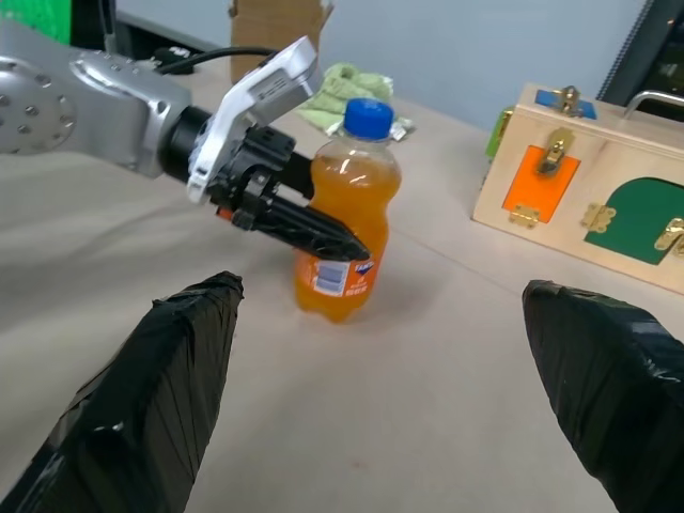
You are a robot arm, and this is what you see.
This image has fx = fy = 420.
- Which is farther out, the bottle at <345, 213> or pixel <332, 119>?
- That's pixel <332, 119>.
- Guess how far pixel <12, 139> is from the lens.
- Maybe 20.4 centimeters.
